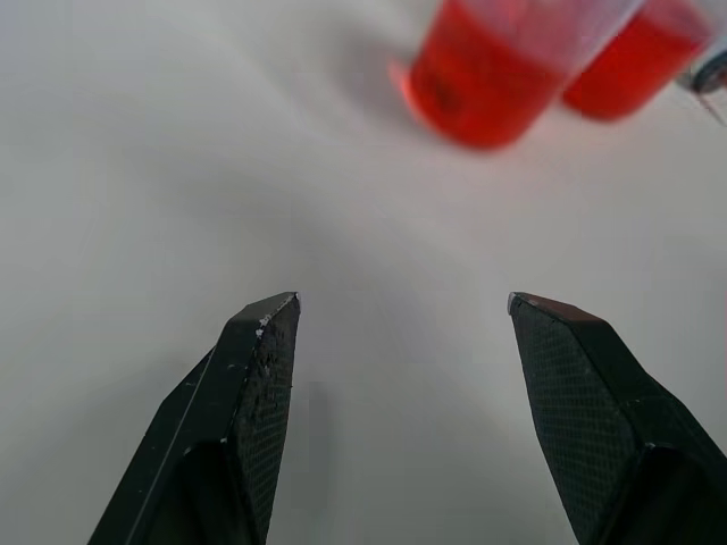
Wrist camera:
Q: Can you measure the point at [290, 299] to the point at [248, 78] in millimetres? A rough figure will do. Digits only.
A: 122
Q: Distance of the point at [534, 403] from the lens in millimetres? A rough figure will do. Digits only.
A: 91
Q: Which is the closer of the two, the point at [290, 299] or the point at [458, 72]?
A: point at [290, 299]
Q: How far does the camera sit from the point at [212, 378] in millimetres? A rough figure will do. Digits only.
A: 67
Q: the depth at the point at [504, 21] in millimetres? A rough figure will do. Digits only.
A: 162
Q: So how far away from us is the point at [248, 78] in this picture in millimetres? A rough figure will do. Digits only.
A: 179
